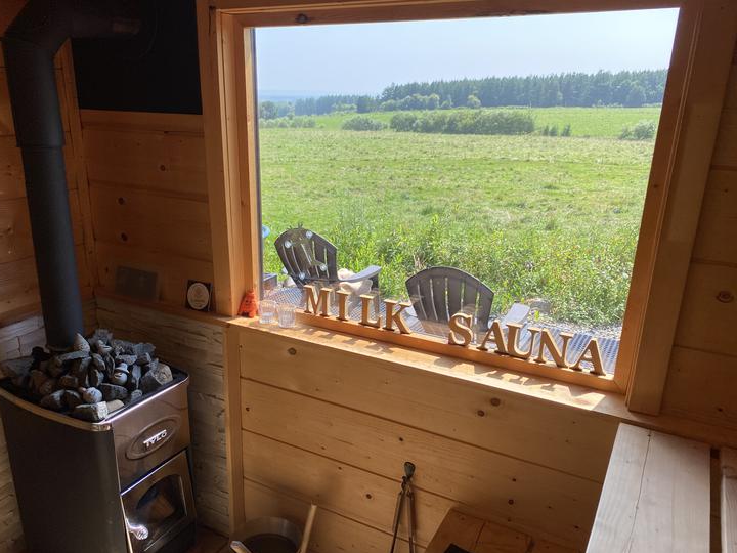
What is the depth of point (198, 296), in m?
2.07
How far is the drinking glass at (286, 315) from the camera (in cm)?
194.3
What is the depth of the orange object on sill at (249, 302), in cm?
202.3
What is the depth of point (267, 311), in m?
1.98
